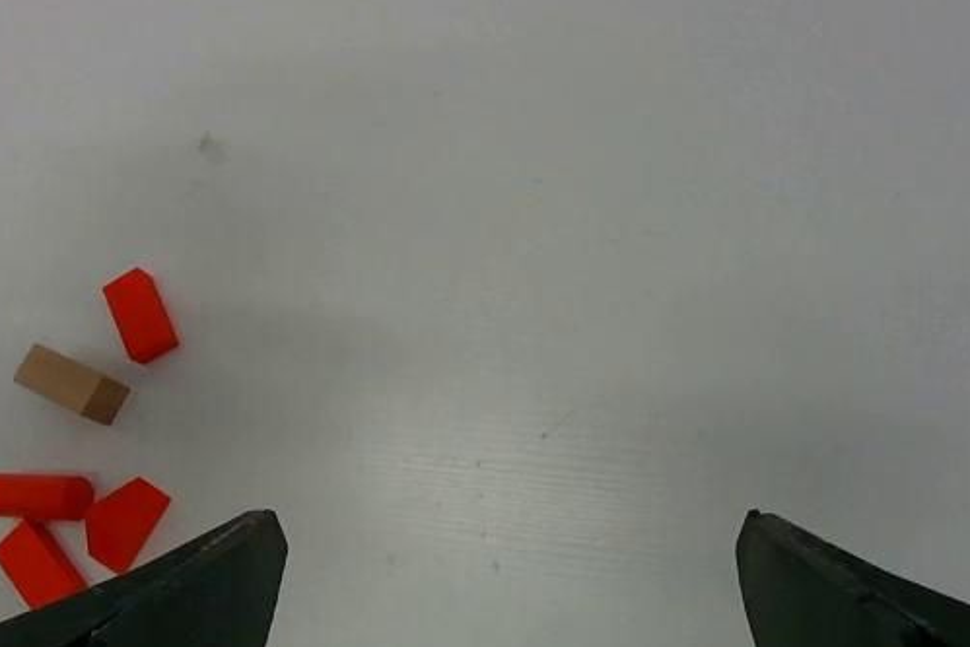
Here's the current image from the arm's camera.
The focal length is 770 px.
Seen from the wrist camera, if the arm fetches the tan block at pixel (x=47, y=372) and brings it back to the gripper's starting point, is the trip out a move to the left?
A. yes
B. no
A
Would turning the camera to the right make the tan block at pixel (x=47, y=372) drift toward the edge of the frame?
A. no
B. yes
B
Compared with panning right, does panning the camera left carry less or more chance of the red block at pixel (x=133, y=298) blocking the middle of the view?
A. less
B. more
B
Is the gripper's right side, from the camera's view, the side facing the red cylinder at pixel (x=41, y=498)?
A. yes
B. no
B
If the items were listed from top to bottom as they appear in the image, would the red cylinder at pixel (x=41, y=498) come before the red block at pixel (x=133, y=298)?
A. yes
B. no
B
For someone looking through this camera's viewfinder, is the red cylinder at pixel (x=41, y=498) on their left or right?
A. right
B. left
B
